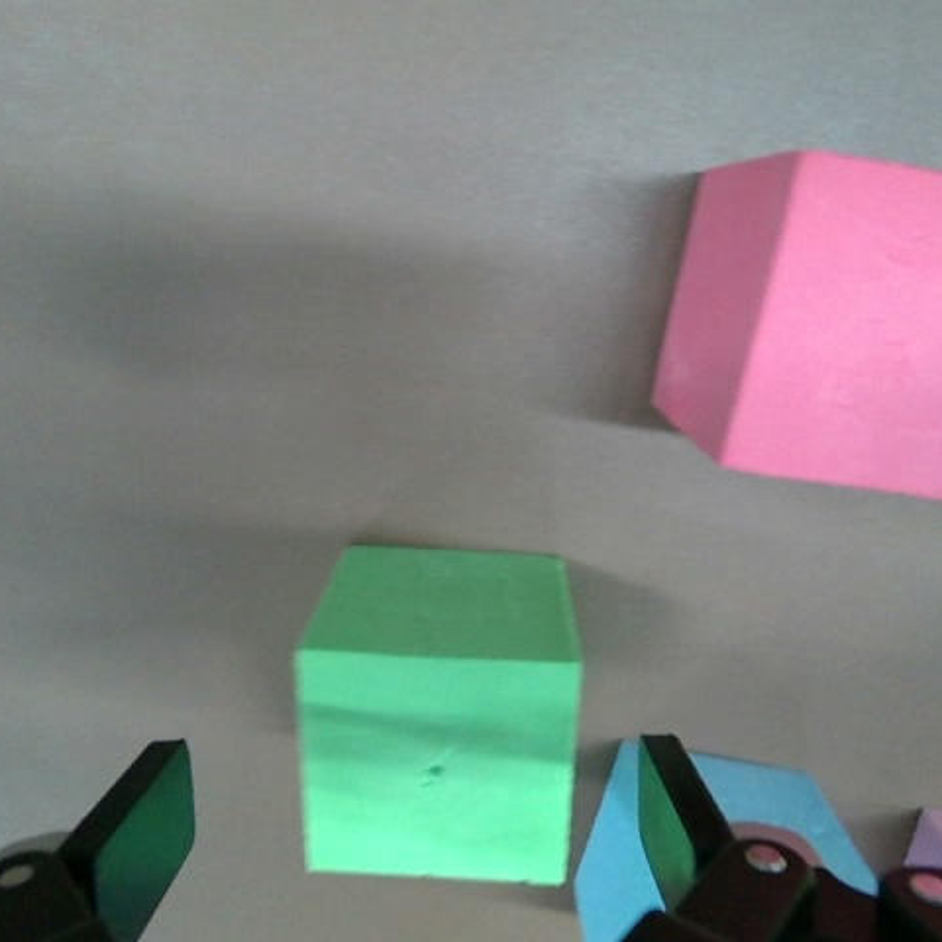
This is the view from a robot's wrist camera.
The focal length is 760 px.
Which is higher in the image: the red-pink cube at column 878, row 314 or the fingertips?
The red-pink cube at column 878, row 314.
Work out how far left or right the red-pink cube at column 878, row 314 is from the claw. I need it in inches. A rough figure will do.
3 in to the right.
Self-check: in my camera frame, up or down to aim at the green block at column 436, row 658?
Up.
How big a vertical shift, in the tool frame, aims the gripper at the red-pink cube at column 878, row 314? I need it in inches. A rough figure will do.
4 in up.
